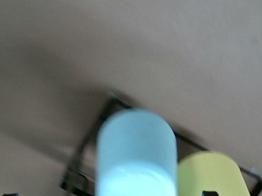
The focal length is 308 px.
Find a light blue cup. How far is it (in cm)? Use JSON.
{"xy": [135, 169], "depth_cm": 22.1}
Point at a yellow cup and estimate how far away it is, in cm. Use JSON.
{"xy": [211, 172], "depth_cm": 28.4}
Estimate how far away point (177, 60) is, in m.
0.361
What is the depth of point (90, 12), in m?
0.345
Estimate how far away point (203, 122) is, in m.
0.380
